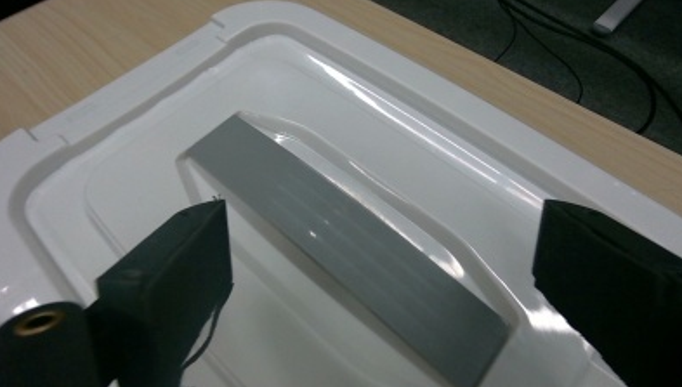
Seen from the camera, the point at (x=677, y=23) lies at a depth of 1345 mm.
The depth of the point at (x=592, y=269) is 77 mm.
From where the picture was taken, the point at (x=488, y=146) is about 287 mm away.
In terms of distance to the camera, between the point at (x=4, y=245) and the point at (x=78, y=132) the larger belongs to the point at (x=78, y=132).
